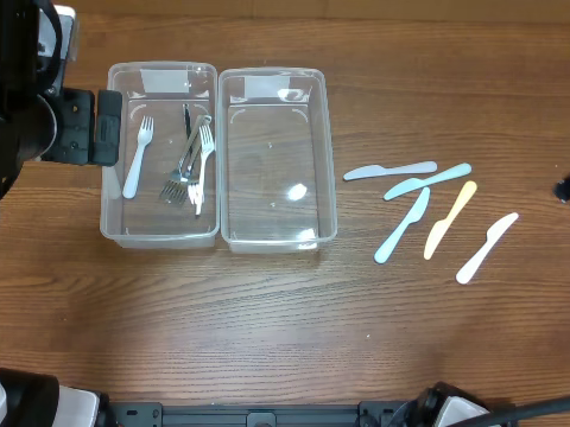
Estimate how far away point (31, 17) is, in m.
0.363
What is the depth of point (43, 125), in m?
0.415
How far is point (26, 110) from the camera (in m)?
0.392
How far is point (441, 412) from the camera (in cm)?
68.9
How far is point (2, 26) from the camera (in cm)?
34.8
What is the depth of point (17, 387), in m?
0.442
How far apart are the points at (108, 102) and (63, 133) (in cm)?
5.0
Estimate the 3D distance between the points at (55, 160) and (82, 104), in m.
0.055
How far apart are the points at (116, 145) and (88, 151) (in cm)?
2.9
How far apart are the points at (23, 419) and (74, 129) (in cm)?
23.6
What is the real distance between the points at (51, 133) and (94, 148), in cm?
6.1
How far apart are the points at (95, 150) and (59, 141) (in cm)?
3.5
